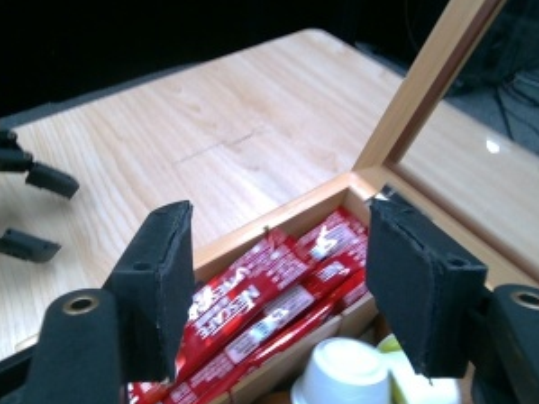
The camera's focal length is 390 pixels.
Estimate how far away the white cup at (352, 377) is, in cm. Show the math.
Actual size ≈ 4.4 cm
Endpoints: (300, 377), (390, 377)
Apparent size = 390 - 300 = 90 px
Distance = focal length × actual size / apparent size = 390 × 4.4 / 90 = 19.1 cm
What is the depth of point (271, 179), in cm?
37.5
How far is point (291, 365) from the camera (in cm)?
20.4
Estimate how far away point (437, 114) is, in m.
0.259
